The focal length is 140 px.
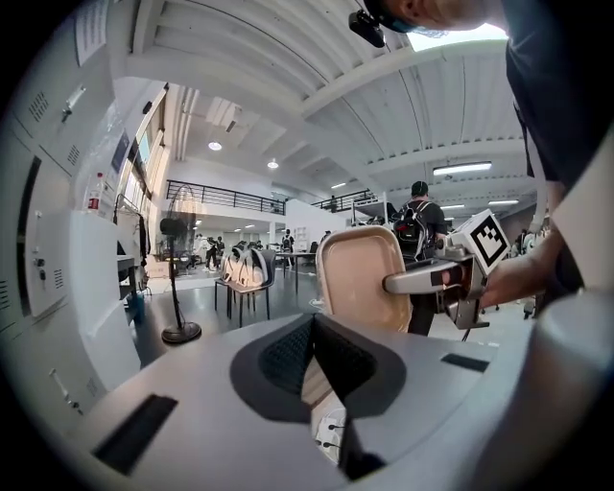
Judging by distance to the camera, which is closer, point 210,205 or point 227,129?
point 227,129

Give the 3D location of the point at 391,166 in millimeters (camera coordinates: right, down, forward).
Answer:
(1607, -1525, 2445)

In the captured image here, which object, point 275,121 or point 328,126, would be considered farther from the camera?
point 328,126

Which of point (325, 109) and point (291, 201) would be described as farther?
point (291, 201)

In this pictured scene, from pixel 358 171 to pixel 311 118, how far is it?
1.423 meters

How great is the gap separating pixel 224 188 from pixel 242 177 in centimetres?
101.0

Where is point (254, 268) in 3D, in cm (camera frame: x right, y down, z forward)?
(-58.9, 26.2, 146.2)

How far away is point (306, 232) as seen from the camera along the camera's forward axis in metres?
6.661

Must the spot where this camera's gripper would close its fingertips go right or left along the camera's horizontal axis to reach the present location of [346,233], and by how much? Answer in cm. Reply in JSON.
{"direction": "right", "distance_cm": 4.0}

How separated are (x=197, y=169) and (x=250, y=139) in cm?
256.4

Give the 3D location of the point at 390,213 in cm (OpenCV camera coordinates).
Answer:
(127.9, -47.8, 210.8)

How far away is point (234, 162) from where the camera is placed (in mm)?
5489

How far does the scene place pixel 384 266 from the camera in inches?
7.31

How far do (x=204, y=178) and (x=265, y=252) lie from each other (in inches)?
229.32

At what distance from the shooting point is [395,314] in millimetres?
181

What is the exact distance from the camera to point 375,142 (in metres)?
2.047

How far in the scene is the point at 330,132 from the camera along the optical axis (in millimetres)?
1826

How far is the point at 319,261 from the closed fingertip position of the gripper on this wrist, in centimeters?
8.0

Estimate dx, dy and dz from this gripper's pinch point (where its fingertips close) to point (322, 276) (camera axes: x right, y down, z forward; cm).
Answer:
(0.8, -1.1, 7.2)

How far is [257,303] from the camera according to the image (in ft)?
6.608

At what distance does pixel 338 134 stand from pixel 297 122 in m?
0.747

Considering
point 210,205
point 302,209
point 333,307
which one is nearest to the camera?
point 333,307

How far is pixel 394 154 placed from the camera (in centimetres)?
231.4

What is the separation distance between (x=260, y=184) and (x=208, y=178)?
2.409m

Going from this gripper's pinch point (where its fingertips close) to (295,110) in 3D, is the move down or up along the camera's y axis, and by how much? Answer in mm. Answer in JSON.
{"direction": "up", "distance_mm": 1645}

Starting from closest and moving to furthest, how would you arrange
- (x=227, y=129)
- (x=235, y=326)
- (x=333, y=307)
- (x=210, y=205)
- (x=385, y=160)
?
(x=333, y=307) < (x=235, y=326) < (x=385, y=160) < (x=227, y=129) < (x=210, y=205)

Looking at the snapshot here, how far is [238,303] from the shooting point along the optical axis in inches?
76.53
